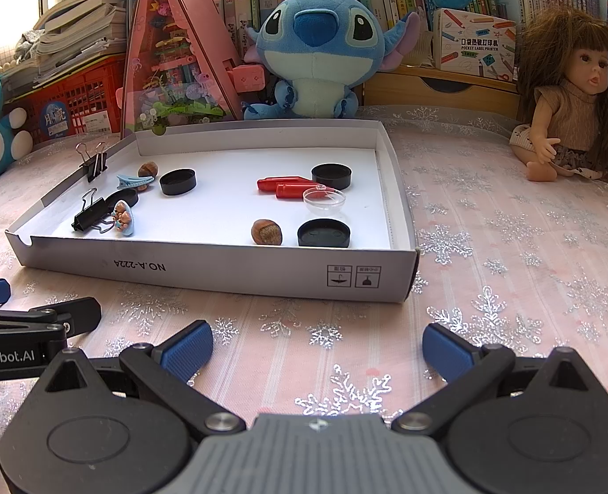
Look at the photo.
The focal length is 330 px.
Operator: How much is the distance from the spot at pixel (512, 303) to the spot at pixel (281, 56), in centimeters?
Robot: 32
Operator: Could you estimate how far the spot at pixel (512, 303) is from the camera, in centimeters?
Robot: 16
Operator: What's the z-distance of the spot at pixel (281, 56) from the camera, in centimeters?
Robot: 32
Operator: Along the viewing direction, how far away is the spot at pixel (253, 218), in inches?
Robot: 9
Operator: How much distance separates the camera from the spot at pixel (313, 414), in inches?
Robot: 5
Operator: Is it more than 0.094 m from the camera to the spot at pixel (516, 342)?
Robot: yes
